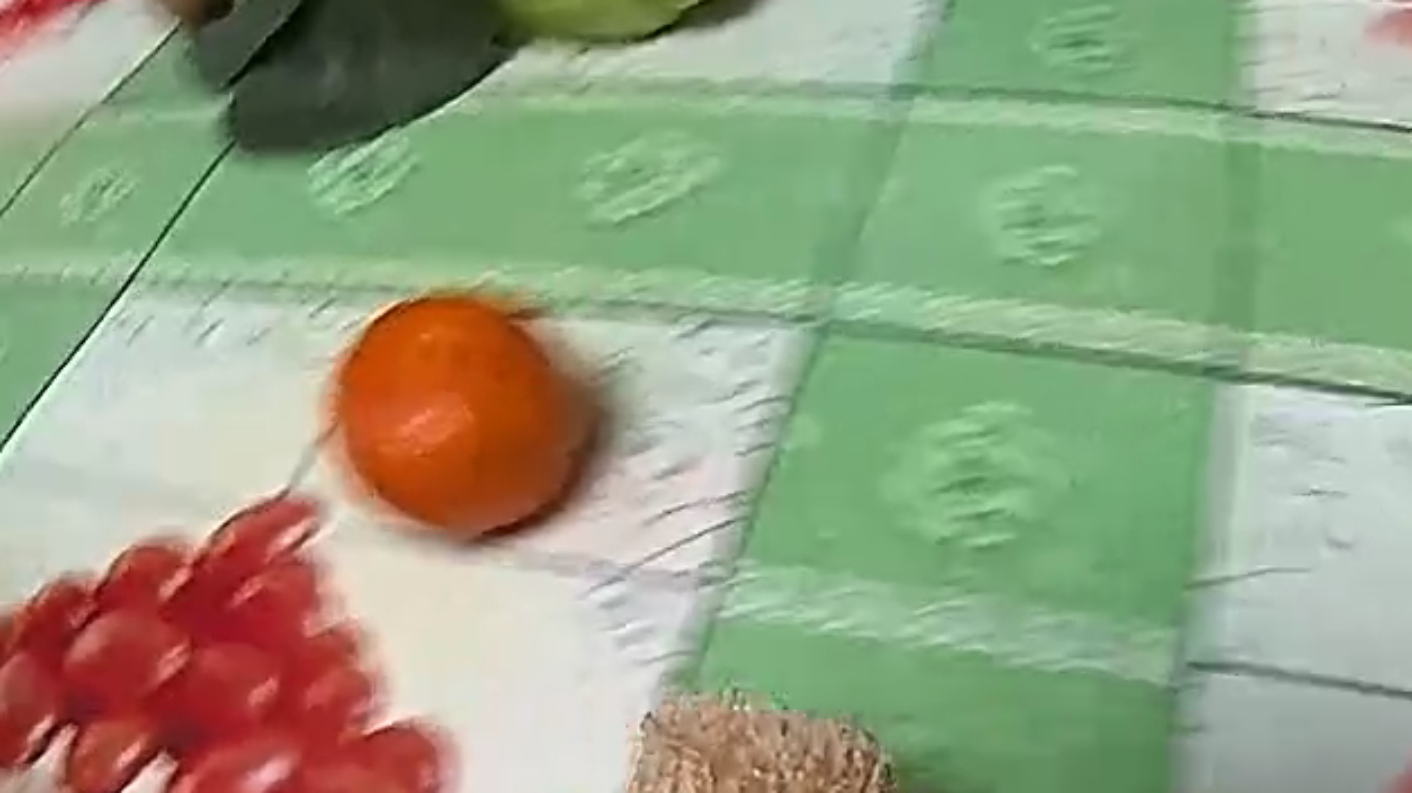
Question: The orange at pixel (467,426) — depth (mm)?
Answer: 168 millimetres from the camera.

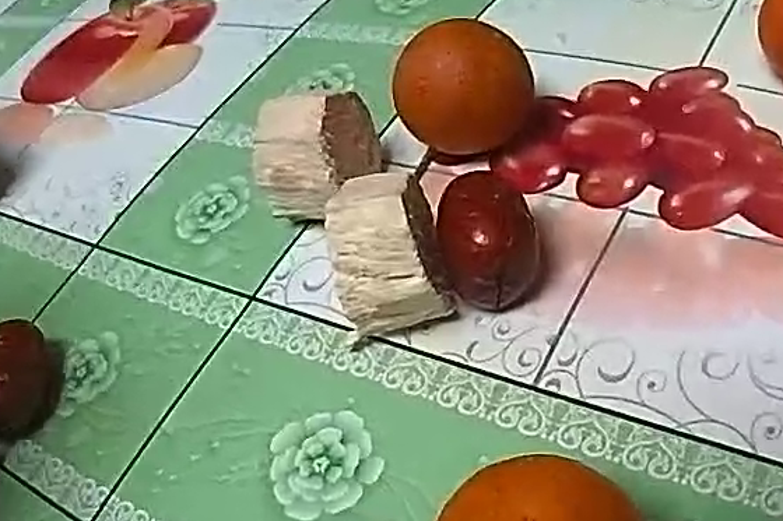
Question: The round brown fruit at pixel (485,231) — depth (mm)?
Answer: 154 millimetres from the camera.

